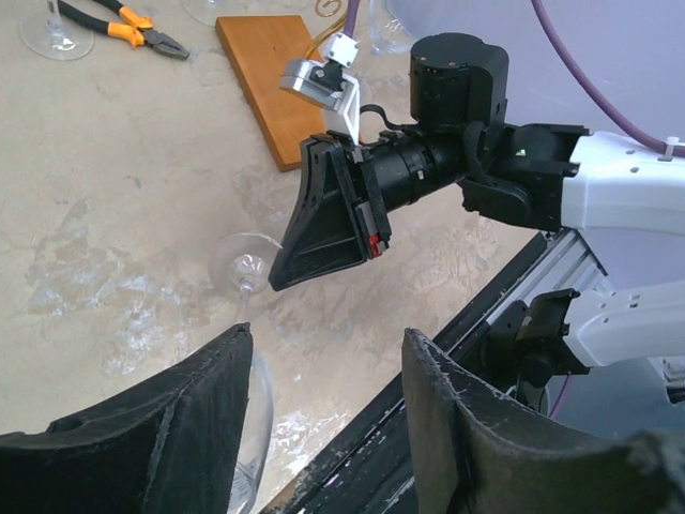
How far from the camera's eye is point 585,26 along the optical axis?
589 millimetres

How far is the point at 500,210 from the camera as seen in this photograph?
359 millimetres

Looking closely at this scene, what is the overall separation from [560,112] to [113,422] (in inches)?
28.74

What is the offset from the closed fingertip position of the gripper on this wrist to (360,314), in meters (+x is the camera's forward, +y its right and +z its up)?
(0.384, 0.026, -0.041)

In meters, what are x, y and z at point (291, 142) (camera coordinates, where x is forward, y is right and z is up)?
(0.549, -0.060, 0.135)

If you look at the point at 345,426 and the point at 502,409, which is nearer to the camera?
the point at 502,409

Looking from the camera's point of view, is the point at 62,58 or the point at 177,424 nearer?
the point at 177,424

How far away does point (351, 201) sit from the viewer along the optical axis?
358 millimetres

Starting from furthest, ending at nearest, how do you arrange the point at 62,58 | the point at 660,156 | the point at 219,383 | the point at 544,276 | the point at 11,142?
the point at 544,276
the point at 62,58
the point at 11,142
the point at 660,156
the point at 219,383

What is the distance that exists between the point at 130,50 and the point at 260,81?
14.8 cm

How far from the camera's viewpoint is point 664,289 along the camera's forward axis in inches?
16.01

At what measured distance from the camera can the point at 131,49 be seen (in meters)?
0.526

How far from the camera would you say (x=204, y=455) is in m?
0.091

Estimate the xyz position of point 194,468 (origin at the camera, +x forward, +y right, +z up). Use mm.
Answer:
(84, -27, -39)

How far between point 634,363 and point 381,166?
0.586 meters

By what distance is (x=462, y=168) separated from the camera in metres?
0.382

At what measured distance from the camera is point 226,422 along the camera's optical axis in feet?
0.350

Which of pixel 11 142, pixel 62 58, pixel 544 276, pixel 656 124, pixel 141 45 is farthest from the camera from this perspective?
pixel 544 276

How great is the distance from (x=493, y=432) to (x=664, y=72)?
0.660 metres

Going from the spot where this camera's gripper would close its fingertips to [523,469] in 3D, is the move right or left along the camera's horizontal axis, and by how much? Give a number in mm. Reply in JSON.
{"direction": "right", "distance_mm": 23}

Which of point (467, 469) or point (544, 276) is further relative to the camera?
point (544, 276)

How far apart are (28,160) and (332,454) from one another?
1.353 feet

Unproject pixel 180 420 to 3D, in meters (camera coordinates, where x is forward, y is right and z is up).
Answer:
(0.078, -0.028, -0.028)

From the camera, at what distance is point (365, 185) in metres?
0.348

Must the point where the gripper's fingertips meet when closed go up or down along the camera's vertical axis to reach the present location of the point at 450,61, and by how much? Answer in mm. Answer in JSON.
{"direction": "up", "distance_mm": 164}

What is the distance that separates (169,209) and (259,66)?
0.718 feet

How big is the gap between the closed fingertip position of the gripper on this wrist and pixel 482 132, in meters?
0.256
